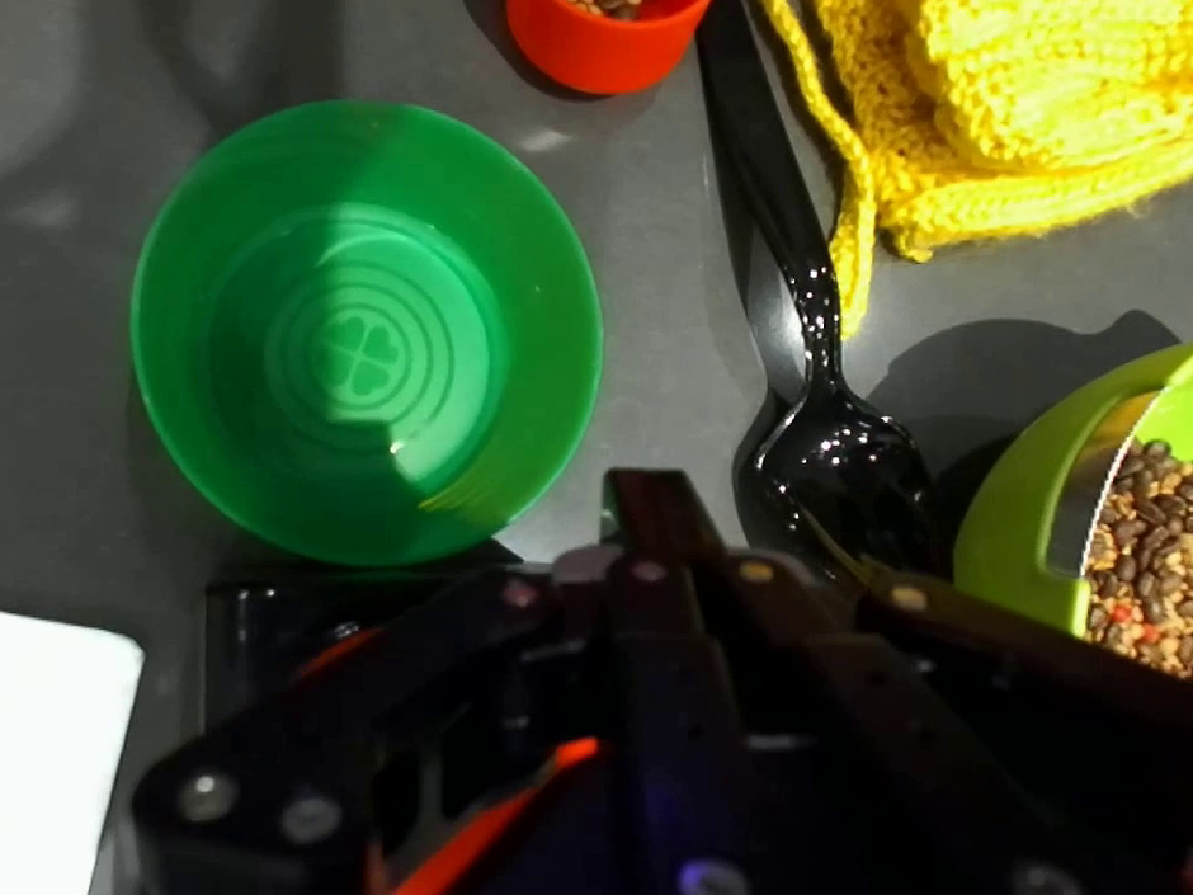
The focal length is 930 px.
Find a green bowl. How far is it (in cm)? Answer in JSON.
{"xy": [366, 335], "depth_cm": 27.9}
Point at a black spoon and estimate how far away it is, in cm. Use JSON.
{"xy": [791, 234], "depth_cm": 29.9}
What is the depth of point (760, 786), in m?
0.080
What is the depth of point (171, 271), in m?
0.236
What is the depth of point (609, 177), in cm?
31.0
